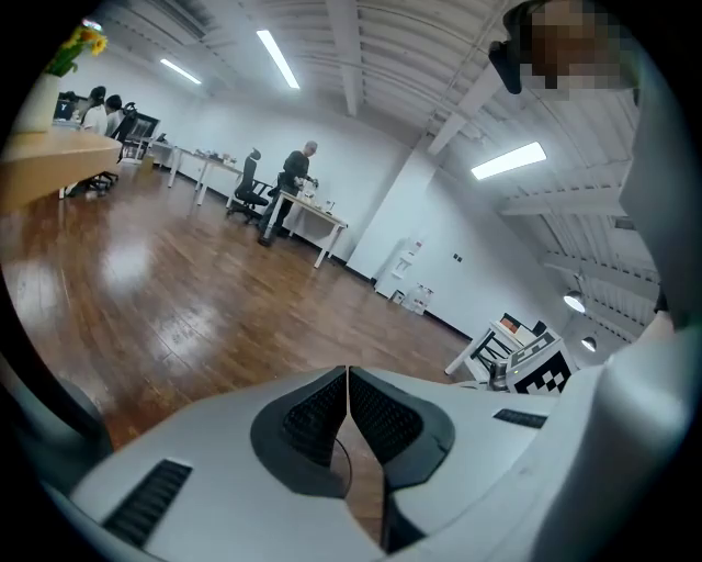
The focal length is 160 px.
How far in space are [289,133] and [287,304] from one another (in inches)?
133.24

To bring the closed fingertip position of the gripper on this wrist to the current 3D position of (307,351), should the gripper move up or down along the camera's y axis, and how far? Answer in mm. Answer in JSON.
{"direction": "down", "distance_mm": 372}

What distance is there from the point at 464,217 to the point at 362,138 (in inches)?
92.05

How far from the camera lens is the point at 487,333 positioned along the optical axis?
1420 millimetres

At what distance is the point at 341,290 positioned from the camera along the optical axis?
6.645 feet

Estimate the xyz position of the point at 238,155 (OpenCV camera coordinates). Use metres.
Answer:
(-2.389, -2.708, 2.697)

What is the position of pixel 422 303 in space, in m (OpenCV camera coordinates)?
(1.352, 0.427, 2.894)

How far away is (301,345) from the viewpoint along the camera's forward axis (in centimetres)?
94.8

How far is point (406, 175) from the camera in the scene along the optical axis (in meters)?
2.39

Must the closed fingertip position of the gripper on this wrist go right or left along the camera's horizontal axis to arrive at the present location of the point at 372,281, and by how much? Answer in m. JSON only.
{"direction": "right", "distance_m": 0.420}

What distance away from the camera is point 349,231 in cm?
295.4

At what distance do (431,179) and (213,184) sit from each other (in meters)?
4.72

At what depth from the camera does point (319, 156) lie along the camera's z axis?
2609 mm

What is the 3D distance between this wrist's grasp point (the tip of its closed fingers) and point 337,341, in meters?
1.11

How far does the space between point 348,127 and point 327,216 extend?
1993 millimetres

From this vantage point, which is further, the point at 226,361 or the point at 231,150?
the point at 231,150

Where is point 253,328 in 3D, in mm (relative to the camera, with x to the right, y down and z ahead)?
(-544, 277, 858)

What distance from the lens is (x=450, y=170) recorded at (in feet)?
7.84

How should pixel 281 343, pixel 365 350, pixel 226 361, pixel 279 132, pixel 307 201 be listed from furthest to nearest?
pixel 279 132
pixel 307 201
pixel 365 350
pixel 281 343
pixel 226 361

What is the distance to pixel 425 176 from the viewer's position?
7.740ft

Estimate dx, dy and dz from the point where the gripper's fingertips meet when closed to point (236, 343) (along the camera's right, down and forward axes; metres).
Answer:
(-0.575, 0.263, 0.606)

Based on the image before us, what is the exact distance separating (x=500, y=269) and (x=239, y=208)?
5.17m

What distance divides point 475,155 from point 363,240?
2420 mm

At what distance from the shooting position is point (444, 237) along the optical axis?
276.6 centimetres

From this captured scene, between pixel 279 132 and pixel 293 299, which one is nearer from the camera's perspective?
pixel 293 299

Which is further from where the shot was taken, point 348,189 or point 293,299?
point 348,189

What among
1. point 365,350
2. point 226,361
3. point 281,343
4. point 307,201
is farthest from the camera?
point 307,201
